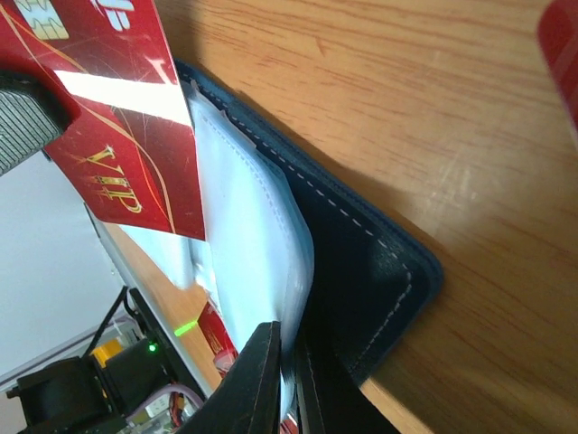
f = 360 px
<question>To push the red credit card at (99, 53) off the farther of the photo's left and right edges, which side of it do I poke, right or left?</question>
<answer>Left.</answer>
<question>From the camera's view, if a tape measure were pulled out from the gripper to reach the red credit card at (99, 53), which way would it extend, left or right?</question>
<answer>Left.</answer>
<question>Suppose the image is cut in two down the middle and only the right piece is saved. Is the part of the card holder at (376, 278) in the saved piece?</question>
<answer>Yes.</answer>
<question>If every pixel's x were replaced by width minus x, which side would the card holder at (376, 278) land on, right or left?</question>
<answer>Left.</answer>
